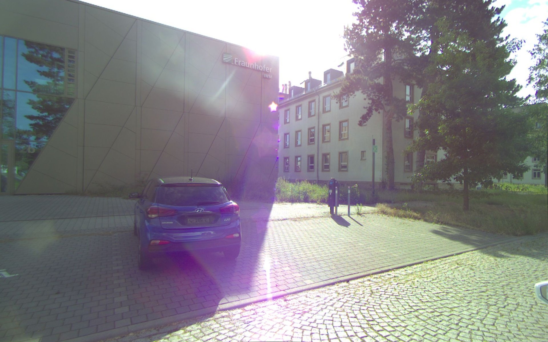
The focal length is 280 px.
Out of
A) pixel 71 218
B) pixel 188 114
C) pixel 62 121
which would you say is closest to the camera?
pixel 71 218

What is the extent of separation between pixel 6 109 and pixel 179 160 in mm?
30843

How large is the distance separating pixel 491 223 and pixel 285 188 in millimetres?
9856

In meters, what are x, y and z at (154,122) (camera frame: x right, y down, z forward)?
(-7.28, -2.91, 16.87)

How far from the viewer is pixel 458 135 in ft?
37.9

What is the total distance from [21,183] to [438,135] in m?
19.4

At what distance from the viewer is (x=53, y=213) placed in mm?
8797

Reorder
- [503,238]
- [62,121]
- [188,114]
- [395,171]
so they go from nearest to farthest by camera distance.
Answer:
[503,238], [62,121], [188,114], [395,171]

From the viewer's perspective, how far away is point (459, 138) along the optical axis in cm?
1158

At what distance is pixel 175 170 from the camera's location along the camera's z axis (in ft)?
57.4

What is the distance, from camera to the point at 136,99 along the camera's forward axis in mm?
16314

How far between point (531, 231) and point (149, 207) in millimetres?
10593

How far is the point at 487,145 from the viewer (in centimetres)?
1070

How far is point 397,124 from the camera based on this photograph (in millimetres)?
28702

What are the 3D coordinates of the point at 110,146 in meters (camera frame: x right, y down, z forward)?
(-9.25, -1.45, 15.66)

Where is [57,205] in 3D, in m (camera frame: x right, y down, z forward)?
(-7.96, 1.13, 10.23)

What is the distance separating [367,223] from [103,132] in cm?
1454

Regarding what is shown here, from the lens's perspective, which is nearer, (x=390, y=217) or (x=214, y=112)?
(x=390, y=217)

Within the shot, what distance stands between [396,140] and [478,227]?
21.1 metres

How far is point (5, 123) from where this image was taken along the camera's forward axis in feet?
108

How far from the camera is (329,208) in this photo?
1138 centimetres

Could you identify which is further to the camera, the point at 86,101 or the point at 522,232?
the point at 86,101

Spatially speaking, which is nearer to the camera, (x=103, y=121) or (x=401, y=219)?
(x=401, y=219)
